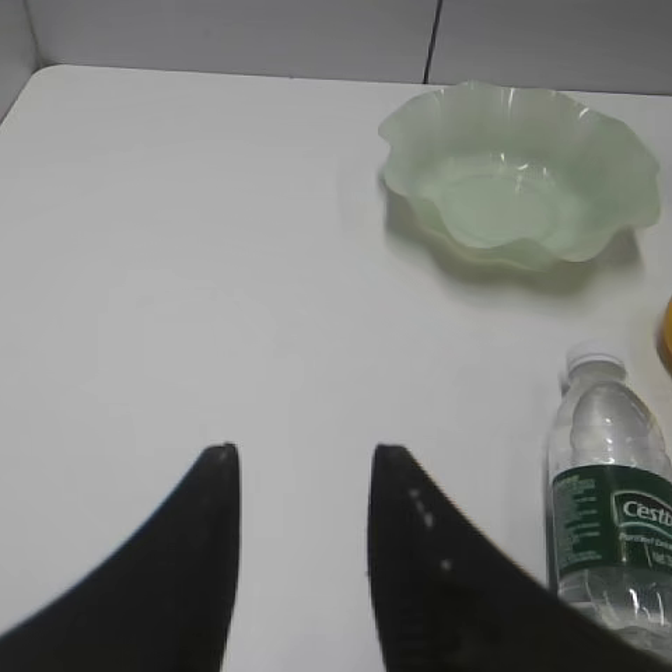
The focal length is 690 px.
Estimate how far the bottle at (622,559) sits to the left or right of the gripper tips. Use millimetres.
right 144 mm

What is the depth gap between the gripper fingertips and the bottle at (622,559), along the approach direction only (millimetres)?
146 mm

